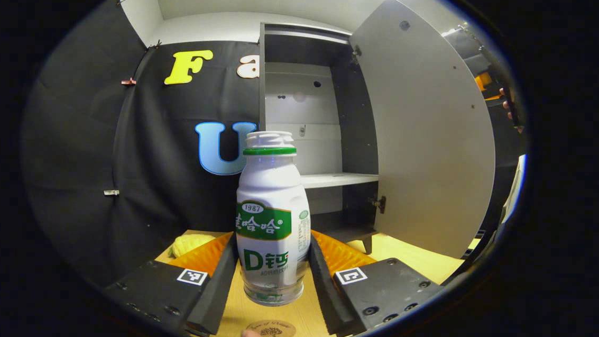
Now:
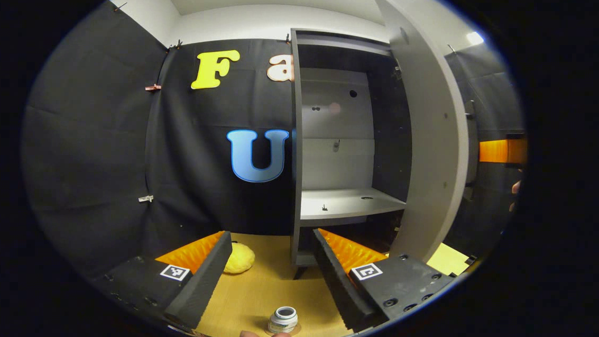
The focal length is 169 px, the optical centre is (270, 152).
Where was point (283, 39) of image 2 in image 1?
[254, 42]
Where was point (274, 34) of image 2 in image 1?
[247, 37]
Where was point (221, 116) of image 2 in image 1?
[190, 109]
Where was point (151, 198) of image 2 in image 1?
[117, 193]
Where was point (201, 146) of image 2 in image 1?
[169, 139]
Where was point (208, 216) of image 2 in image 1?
[174, 212]
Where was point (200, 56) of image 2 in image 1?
[176, 55]
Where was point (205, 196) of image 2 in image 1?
[172, 190]
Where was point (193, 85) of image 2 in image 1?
[167, 80]
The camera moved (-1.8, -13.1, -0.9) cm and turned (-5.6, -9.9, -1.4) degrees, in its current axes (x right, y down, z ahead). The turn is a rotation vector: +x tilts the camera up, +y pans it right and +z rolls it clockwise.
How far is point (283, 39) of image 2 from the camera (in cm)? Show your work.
In image 1: (254, 42)
Lens distortion: too large to triangulate
Estimated depth ≈ 86.7 cm
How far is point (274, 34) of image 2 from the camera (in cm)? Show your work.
In image 1: (247, 37)
Lens distortion: too large to triangulate
Estimated depth ≈ 86.5 cm
